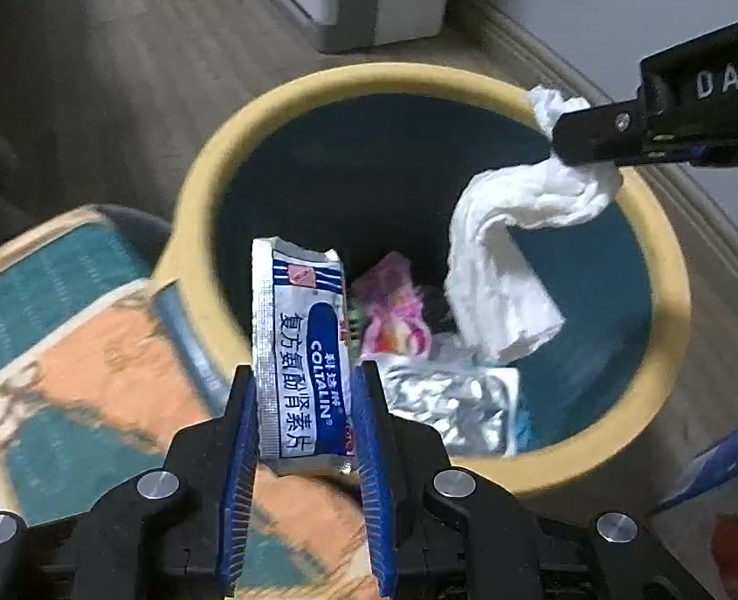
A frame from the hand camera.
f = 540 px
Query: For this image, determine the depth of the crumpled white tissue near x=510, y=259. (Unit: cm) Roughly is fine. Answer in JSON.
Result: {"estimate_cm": 18}
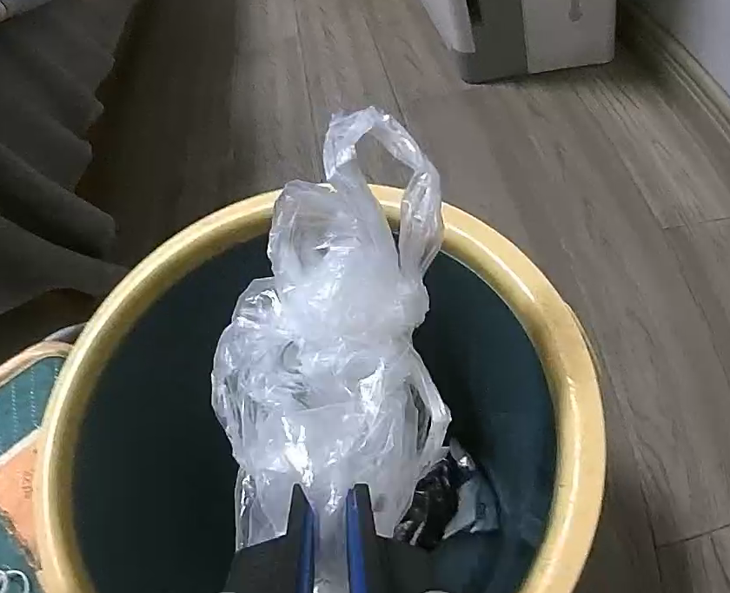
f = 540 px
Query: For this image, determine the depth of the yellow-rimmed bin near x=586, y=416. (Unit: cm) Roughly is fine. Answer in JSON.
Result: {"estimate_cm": 18}
